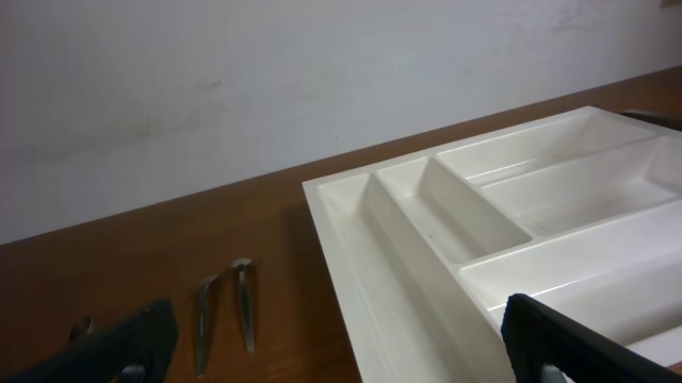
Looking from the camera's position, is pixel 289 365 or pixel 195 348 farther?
pixel 195 348

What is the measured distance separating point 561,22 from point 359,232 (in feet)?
1.908

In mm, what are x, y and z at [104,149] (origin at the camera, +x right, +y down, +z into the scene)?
(-376, -68, 542)

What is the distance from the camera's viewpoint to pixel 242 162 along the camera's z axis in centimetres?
60.6

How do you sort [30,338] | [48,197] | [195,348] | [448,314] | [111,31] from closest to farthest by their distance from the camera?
[448,314], [195,348], [30,338], [111,31], [48,197]

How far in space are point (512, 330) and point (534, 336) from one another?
0.011m

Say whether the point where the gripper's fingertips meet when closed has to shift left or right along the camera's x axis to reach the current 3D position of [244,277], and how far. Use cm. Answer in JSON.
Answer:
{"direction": "left", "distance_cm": 10.8}

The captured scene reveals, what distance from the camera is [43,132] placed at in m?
0.511

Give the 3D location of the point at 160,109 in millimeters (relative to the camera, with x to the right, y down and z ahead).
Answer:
(-285, -131, 538)

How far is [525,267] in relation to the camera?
0.935 feet

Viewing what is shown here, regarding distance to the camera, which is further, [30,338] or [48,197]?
[48,197]

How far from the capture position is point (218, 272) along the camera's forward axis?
1.319 feet

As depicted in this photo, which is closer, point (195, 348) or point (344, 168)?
point (195, 348)

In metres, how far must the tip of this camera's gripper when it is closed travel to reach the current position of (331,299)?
0.252

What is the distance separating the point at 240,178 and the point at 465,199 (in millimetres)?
396

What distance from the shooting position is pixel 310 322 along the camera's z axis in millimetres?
317

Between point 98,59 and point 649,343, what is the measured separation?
677 mm

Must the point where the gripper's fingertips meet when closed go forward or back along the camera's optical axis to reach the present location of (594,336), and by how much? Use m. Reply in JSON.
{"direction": "back", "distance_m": 0.027}

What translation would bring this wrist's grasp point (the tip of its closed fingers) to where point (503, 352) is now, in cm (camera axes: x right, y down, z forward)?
(10.1, 6.6, 11.9)

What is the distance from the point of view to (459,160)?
1.524 feet

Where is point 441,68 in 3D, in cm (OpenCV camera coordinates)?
(17.9, -22.4, 62.3)

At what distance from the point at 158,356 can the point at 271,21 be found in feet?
1.761

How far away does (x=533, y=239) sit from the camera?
0.289m

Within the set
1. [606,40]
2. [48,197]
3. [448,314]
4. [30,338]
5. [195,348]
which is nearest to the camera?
[448,314]

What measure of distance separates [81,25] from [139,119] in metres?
0.140

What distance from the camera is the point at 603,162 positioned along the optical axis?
394mm

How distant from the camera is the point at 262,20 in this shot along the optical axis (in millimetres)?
522
